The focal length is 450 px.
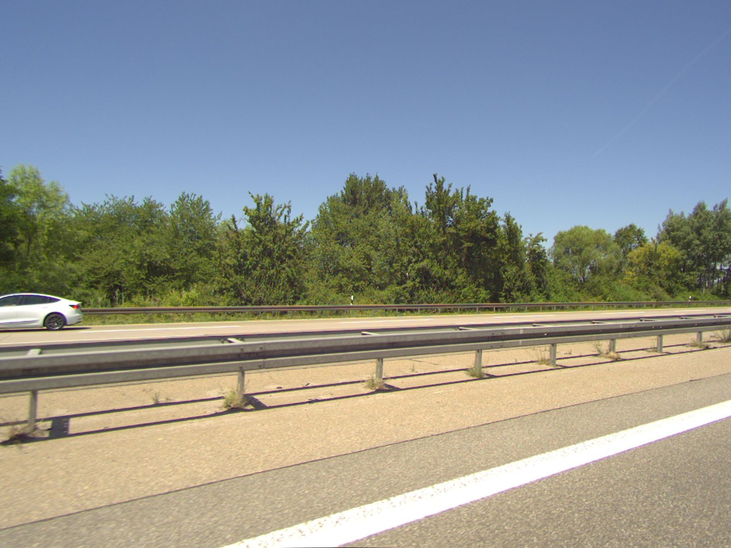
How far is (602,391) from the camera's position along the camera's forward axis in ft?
20.4

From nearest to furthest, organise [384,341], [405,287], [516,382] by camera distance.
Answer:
[384,341]
[516,382]
[405,287]

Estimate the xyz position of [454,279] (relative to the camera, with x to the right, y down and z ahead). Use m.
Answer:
(7.24, 0.44, 37.39)

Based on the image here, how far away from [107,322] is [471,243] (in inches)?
1133

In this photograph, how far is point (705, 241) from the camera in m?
65.4

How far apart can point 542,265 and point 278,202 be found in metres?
27.0

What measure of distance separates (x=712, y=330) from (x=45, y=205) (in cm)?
2985

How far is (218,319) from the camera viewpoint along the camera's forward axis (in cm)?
2141

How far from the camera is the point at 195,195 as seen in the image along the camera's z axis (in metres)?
52.1

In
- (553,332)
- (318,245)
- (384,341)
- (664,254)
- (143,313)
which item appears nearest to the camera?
(384,341)

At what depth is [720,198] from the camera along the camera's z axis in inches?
2576

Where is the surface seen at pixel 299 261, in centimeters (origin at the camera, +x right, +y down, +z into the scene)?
(-443, -79, 2989)

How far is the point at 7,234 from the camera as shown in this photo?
71.3 feet

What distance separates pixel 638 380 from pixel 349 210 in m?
58.1

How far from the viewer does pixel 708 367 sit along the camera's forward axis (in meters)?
8.39

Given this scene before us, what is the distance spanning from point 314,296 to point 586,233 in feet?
219

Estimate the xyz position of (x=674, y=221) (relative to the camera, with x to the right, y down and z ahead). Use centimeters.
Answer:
(4521, -735, 6880)

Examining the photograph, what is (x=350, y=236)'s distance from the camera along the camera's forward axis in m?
60.7

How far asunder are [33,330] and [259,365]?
1462 cm

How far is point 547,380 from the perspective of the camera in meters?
6.79

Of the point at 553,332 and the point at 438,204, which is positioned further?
the point at 438,204

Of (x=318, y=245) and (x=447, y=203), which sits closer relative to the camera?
(x=447, y=203)
